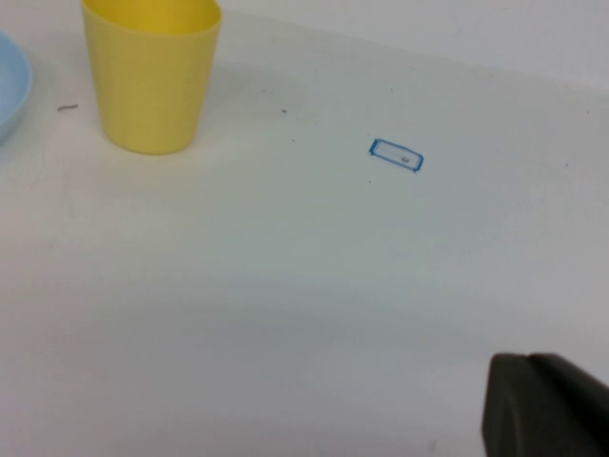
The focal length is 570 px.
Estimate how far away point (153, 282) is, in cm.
27.1
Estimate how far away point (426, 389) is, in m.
0.27
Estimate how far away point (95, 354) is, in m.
0.24
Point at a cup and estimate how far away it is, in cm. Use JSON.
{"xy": [151, 77], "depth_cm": 29.6}
